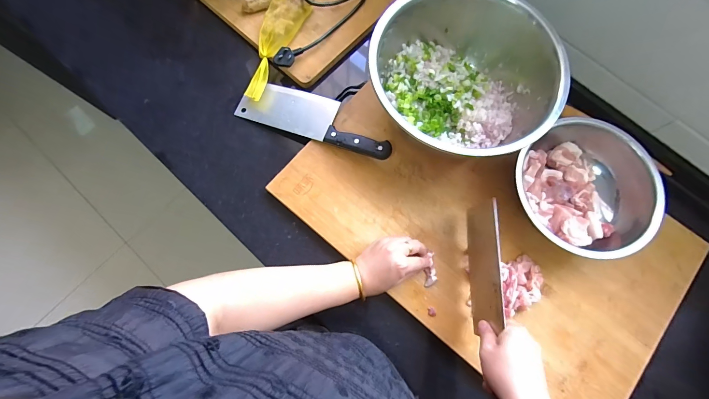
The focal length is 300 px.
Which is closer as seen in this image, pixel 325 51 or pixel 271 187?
pixel 271 187

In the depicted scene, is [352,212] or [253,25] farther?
[253,25]

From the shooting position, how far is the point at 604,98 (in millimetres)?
508

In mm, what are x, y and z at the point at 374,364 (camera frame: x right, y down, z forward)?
(22, 183, 336)

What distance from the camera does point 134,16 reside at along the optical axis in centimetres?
60.6

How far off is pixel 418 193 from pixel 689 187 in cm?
46.2

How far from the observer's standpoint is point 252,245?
1.579ft

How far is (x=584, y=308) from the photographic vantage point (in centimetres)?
44.8

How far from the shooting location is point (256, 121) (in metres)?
0.53

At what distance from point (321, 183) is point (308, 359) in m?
0.30

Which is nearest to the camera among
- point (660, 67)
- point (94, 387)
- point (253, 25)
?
point (94, 387)

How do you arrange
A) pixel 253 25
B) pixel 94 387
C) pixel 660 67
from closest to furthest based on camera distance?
1. pixel 94 387
2. pixel 660 67
3. pixel 253 25

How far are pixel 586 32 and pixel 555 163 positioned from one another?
20.0 cm

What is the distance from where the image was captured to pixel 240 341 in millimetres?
213

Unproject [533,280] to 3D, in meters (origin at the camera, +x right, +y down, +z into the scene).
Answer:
(0.259, 0.118, 0.438)

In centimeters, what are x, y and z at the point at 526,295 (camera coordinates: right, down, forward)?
(24.7, 13.7, 43.4)

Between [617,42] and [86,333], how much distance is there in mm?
680

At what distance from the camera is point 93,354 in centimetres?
16.3

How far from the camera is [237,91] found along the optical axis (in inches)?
21.53

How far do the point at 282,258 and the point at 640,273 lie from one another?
1.797ft

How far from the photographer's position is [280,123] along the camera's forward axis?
524 millimetres

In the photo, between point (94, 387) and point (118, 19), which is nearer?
point (94, 387)

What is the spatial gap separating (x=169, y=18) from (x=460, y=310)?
0.75 meters
